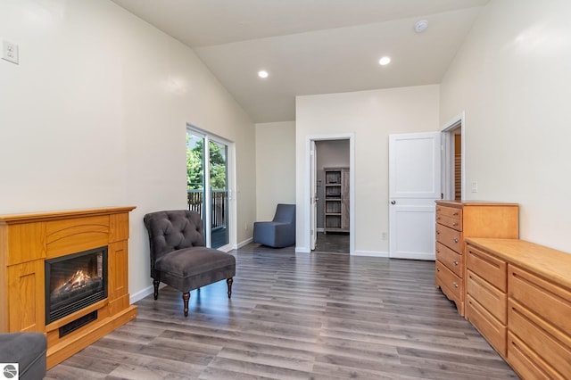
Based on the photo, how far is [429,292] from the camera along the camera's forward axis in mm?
2875

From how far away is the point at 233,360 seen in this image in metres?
1.74

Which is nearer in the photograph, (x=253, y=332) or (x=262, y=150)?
(x=253, y=332)

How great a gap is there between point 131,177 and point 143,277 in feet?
3.57

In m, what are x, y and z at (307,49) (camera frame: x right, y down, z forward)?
(0.31, -1.96, 3.60)

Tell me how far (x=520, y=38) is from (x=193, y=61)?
3.66 metres

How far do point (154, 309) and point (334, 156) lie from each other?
5772mm

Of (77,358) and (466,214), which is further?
(466,214)

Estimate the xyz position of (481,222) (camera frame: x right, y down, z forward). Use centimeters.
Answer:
(173, 29, 227)

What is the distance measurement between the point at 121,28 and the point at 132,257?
2287 millimetres

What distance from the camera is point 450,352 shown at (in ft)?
5.90

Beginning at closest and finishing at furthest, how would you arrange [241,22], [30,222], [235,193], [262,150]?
1. [30,222]
2. [241,22]
3. [235,193]
4. [262,150]

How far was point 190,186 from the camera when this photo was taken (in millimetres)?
3771

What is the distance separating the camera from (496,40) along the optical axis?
2584 mm

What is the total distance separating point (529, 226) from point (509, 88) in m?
1.25

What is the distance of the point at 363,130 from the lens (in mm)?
4484

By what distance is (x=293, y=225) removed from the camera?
17.4ft

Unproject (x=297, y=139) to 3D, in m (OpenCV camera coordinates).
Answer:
(0.22, -0.93, 4.73)

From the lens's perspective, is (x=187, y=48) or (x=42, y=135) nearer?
(x=42, y=135)

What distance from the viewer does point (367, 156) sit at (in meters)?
4.48

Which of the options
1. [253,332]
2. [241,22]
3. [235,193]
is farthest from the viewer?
[235,193]

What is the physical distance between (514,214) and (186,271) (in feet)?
9.61

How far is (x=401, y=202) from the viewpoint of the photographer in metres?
4.28
